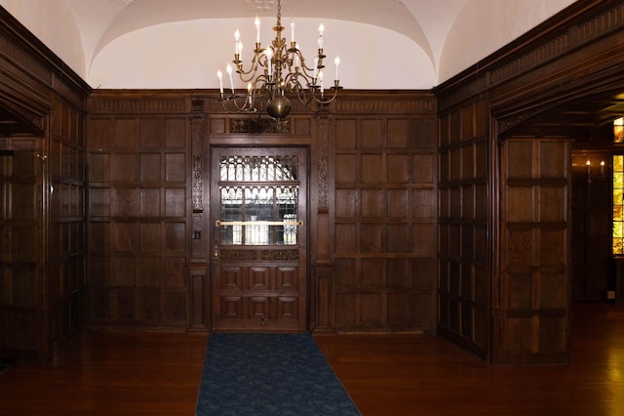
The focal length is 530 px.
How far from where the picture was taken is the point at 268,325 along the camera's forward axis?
21.9ft

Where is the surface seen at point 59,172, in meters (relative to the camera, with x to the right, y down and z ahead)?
(-2.61, -0.37, 5.53)

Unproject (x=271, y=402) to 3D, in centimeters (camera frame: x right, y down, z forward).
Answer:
(-32, 153, 420)

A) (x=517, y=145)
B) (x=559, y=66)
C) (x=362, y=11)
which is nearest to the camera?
(x=559, y=66)

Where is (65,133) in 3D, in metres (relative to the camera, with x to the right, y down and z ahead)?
(-2.66, -0.80, 5.75)

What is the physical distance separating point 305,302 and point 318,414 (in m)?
2.77

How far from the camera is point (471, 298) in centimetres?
564

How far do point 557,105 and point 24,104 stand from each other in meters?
4.44

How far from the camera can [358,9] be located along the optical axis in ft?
20.4

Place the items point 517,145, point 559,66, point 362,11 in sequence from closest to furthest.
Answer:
point 559,66 → point 517,145 → point 362,11

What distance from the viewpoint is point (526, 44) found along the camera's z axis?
4453 mm

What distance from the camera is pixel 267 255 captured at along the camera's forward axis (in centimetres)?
671

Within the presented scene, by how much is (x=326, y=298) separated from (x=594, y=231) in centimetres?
538

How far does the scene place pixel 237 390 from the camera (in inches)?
177

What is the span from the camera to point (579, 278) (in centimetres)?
914

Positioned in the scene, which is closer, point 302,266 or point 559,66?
point 559,66

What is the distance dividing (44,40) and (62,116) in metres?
0.92

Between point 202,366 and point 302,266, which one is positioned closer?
point 202,366

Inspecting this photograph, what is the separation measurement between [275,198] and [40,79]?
115 inches

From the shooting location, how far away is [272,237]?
6727 mm

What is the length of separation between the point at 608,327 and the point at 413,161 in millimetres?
3464

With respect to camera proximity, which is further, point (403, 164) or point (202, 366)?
point (403, 164)

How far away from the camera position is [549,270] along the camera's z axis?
517 cm
